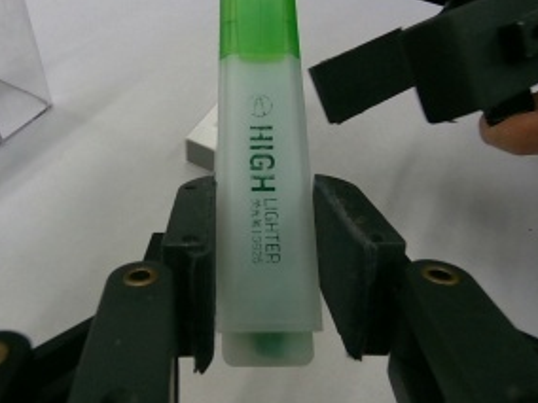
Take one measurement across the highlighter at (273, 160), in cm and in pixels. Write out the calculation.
Real size ≈ 2.0 cm
Opposite edges: (216, 161), (307, 160)
Size in the image = √((307 - 216)² + (161 - 160)²) = 91 px
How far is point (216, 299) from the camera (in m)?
0.083
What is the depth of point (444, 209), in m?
0.226
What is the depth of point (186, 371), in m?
0.157
